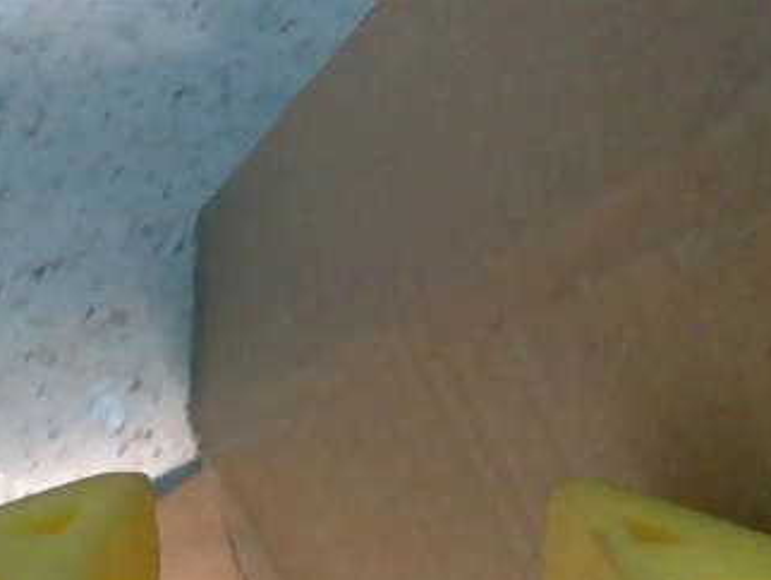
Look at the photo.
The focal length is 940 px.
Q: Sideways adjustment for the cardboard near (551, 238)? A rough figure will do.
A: right: 2 centimetres
